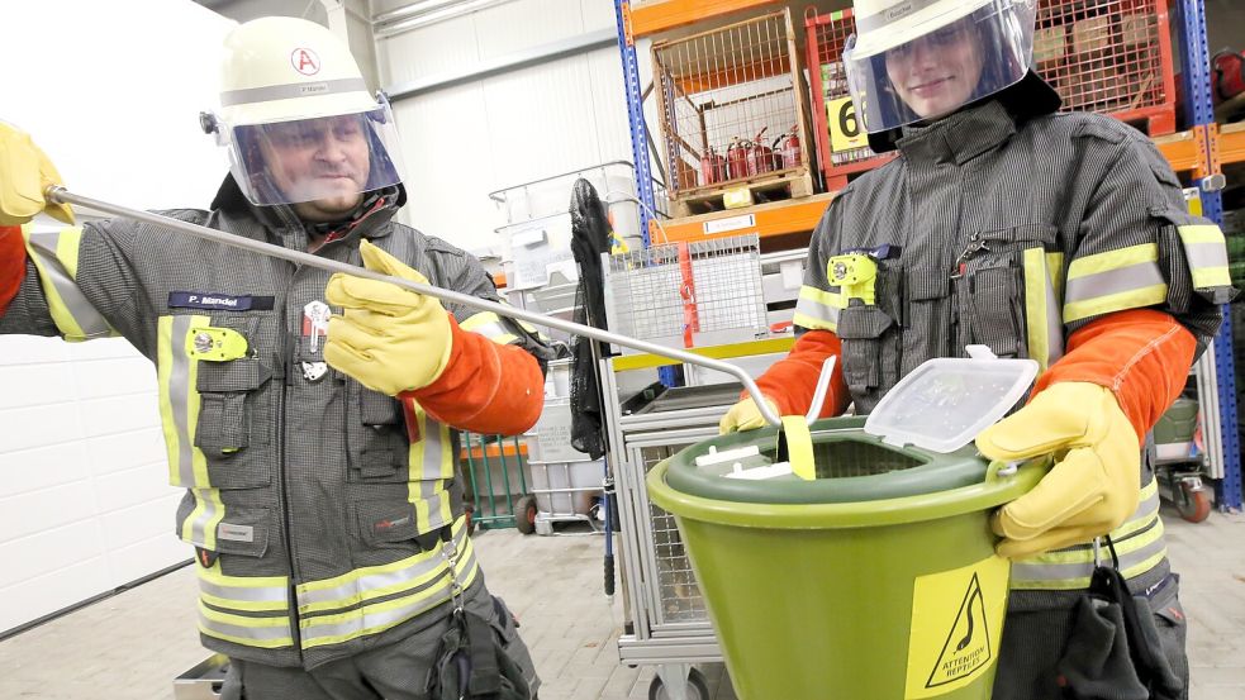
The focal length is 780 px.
**Question:** The white safety helmet at 300,115 and the spot at 1088,300: which one is nearer to the camera? Tell me briefly.
**Answer:** The spot at 1088,300, it seems.

**Question:** I want to know how far the yellow leather glove at 1074,474 is from the camera. Roughly is fine. Tell me briefly.
**Answer:** Close to 88 centimetres.

**Question:** The spot at 1015,203 closer than the clear plastic lid? Return a boolean.
**Answer:** false

**Question:** How far apart, point to point, are the long metal pole at 417,287 and the clear plastic lid at 950,400? Roughly is fine. Tell me briefly.
**Answer:** Just about 71 centimetres.

**Question:** Given the black bag on belt at 1116,646 and the spot at 317,146, return the one closer to the camera. Answer in a sentence.
**Answer:** The closer one is the black bag on belt at 1116,646.

**Question:** The long metal pole closer than the spot at 313,162? Return a boolean.
**Answer:** true

**Question:** How much distance lies between the yellow leather glove at 1074,474 and the black bag on belt at 1116,646, point to point? Roughly is fine. Answer in a sentence.
**Answer:** The distance is about 34 centimetres.

